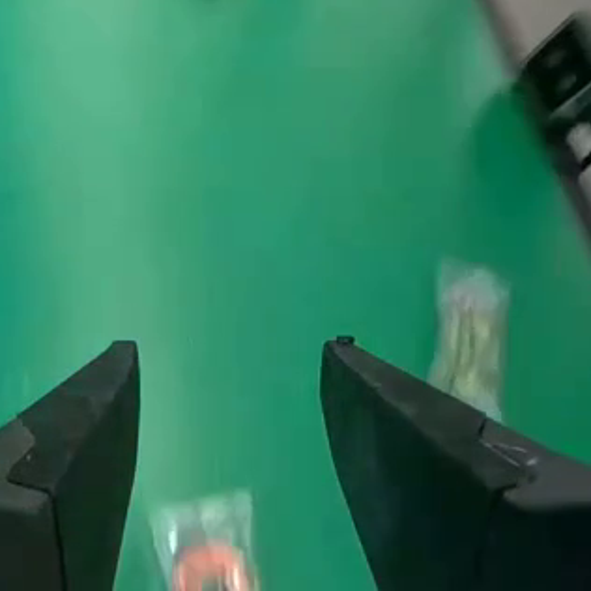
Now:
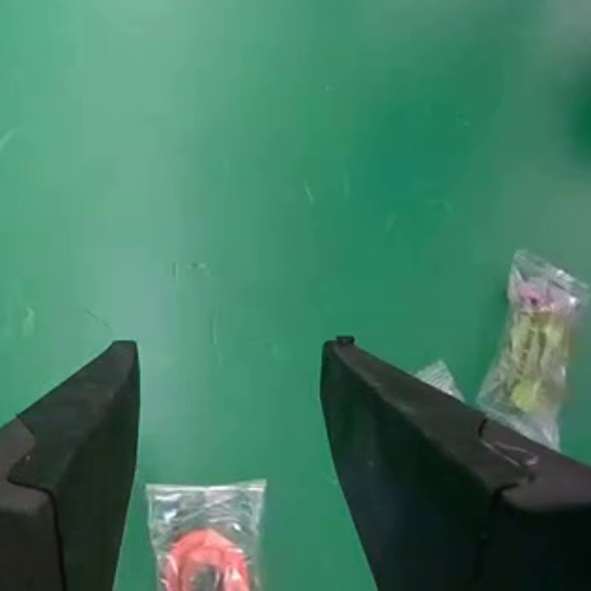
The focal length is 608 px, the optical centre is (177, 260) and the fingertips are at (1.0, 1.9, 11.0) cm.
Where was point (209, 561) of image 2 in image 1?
[212, 573]
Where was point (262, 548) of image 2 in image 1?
[256, 556]
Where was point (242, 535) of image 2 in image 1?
[237, 545]
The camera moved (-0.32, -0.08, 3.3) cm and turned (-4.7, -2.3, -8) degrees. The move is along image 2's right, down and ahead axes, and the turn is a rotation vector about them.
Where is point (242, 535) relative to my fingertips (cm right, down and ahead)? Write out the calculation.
Match in image 1: (237, 545)
Lens distortion: small
Without the rotation = (237, 545) rotated by (4.7, 2.3, 8) degrees = (224, 494)
Disparity in y = 494 - 535 = -41 px
Pixels from centre = 494 - 260 = 234 px
Depth = (focal length · move down - pixels from centre · move ahead) / disparity = (608 · (-0.08) - 234 · 3.3) / (-41) = (-48.64 - 772.2) / (-41) = -820.84 / (-41) = 20.0 cm
Right of the camera = (x - centre x) · depth / focal length = (242 - 177) · 20.0 / 608 = 2.1 cm
Down from the camera = (y - centre y) · depth / focal length = (535 - 260) · 20.0 / 608 = 9.0 cm
Offset = (right, down, depth) - fingertips = (2.1, 9.0, 20.0) - (1.0, 1.9, 11.0) = (1.1, 7.1, 9.0) cm
Would the fingertips close on that exact spot? no
